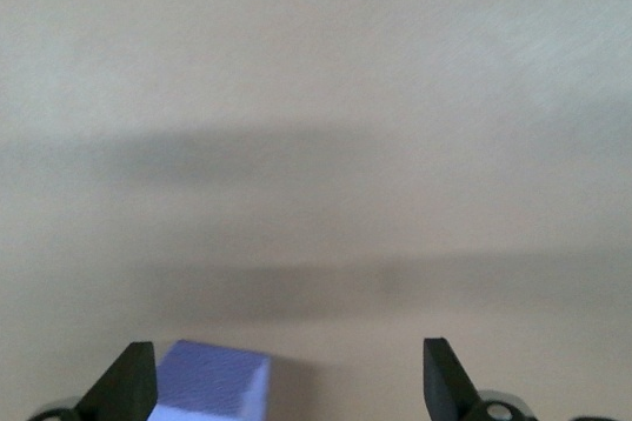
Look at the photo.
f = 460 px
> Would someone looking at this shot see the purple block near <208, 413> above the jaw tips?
no
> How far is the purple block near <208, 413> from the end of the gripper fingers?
86 mm
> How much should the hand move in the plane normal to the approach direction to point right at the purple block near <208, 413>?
42 mm to the left, 58 mm down
